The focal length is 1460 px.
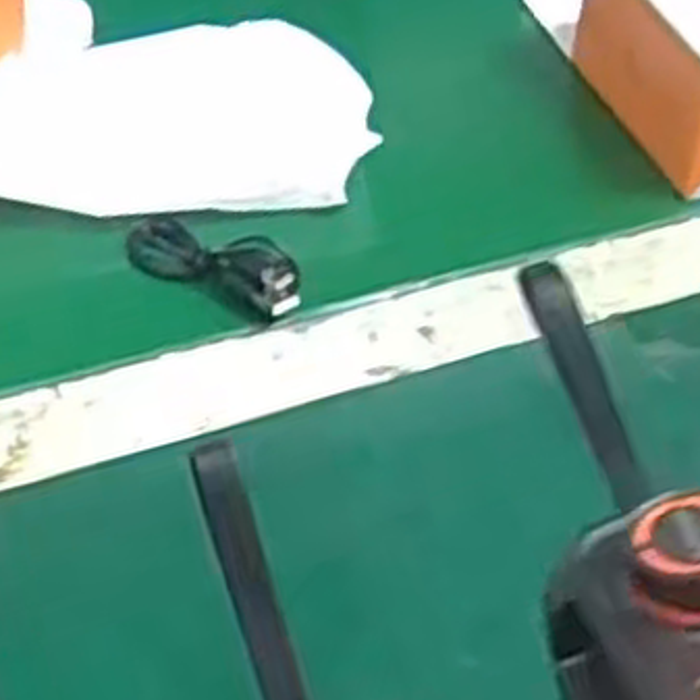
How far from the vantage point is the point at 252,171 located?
561 mm

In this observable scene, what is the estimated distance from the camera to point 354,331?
19.98 inches

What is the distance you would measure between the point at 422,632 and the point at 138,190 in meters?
0.218

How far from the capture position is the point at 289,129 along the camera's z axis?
22.73 inches

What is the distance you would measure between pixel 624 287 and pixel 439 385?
91mm

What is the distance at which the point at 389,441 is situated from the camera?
1.552 ft

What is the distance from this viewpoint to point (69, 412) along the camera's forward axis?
1.552 feet

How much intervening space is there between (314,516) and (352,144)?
0.605 ft

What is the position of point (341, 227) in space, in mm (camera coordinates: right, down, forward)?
(-3, -48, 567)

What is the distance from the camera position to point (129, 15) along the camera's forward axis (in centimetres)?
88.3

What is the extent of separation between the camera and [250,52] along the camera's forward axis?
0.616 metres

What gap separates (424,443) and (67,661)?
0.428 ft

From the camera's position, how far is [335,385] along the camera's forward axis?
0.488 meters

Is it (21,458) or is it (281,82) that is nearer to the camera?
(21,458)

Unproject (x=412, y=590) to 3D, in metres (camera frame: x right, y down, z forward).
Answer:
(0.018, 0.068, 0.426)

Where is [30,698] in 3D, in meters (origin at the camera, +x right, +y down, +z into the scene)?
(-0.085, 0.092, 0.405)

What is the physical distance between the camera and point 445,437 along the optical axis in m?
0.475

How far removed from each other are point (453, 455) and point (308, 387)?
0.177 ft

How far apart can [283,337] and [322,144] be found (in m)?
0.107

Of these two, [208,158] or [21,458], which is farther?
[208,158]
